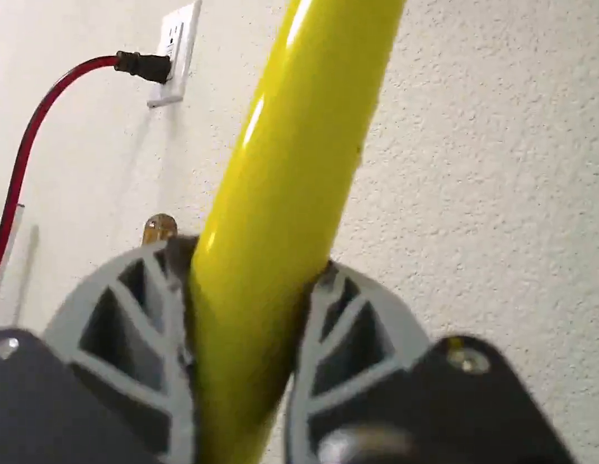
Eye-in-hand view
**Q: distance between pixel (256,208) and pixel (173,413)?
(A) 1.4 centimetres
(B) 4.2 centimetres
(C) 2.4 centimetres
(D) 7.2 centimetres**
(B)

**Distance of the pole located at (338,15) from the lens?
(A) 22.0 centimetres
(B) 10.5 centimetres**
(B)

**Depth-wise, pixel (439,400) or pixel (325,166): which comes first?
(A) pixel (325,166)
(B) pixel (439,400)**
(B)

**What's the distance to pixel (256,208) from the camera position?
(A) 6.6 centimetres
(B) 10.5 centimetres**
(B)

**Looking at this photo, what's the depth of pixel (173,413)?
(A) 13.7 centimetres
(B) 7.5 centimetres**
(B)

**From the camera's viewpoint, is pixel (112,107) closer in than pixel (463,363)?
(A) Yes
(B) No**
(B)

**What's the camera's distance to pixel (476,9)?
(A) 31.5 centimetres
(B) 63.7 centimetres
(C) 44.8 centimetres**
(A)

**How far is it from the pole located at (338,15) over to pixel (112,107)?
(A) 11.0 centimetres
(B) 34.4 centimetres
(C) 19.5 centimetres
(D) 60.7 centimetres**
(D)

